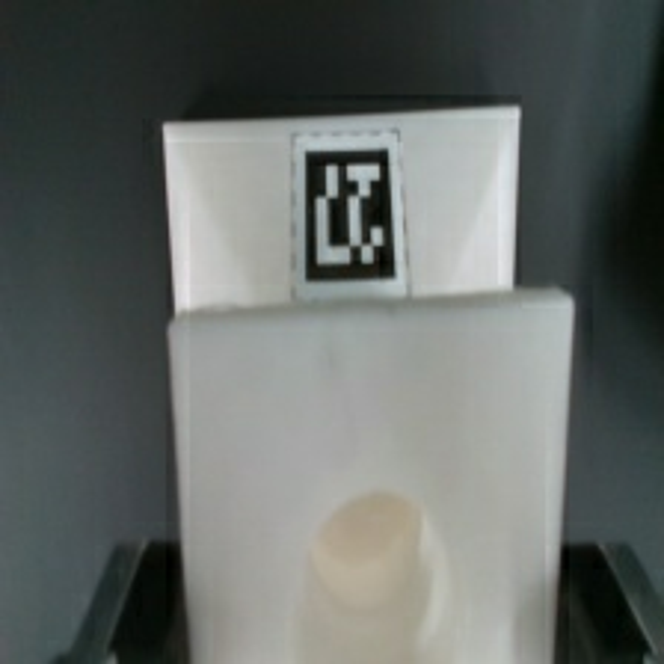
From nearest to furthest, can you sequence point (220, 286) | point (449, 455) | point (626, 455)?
point (449, 455), point (220, 286), point (626, 455)

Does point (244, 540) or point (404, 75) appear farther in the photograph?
point (404, 75)

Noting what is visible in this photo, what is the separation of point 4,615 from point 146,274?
0.072 m

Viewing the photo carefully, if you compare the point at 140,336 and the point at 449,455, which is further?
the point at 140,336

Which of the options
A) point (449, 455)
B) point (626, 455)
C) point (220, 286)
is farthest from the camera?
point (626, 455)

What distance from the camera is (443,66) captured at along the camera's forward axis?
122mm

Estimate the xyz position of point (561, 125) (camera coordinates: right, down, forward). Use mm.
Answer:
(60, -30, 126)

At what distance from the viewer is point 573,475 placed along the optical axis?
0.462 ft

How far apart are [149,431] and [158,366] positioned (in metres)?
0.011

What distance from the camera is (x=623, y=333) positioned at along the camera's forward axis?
0.136 m

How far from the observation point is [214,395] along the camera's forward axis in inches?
2.97

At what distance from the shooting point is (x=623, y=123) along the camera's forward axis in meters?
0.127

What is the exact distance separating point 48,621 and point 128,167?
0.259ft

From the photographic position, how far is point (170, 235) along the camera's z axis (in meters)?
0.119

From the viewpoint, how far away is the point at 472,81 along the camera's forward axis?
0.123 metres

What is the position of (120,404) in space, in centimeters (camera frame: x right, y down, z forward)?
(-5.9, 1.2, 12.9)

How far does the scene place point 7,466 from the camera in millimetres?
129

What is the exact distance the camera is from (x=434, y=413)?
78 mm

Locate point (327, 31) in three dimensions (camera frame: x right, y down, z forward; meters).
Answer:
(-0.002, -0.042, 0.120)

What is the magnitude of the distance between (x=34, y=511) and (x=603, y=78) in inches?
6.67

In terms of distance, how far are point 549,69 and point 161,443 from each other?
0.120 meters

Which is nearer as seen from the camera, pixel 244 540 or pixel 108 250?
pixel 244 540
